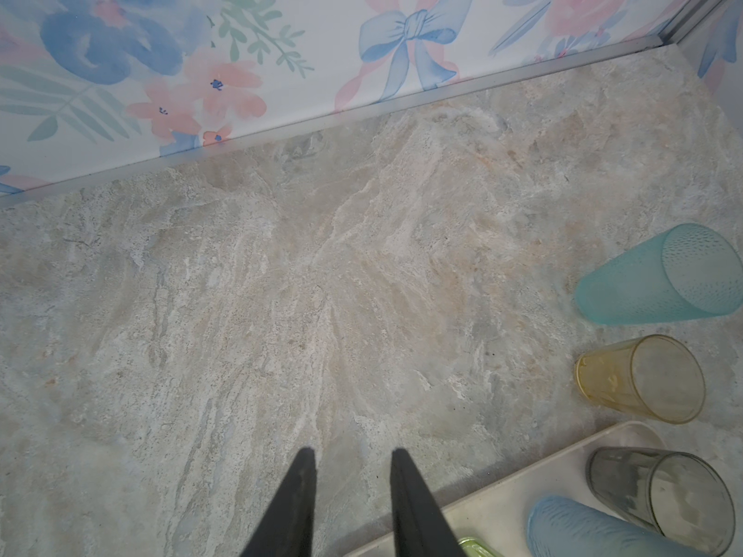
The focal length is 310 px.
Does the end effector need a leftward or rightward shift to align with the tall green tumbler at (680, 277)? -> right
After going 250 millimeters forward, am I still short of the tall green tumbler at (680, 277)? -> No.
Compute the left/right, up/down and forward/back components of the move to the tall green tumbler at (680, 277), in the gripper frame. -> 287 millimeters right; 32 millimeters down; 187 millimeters forward.
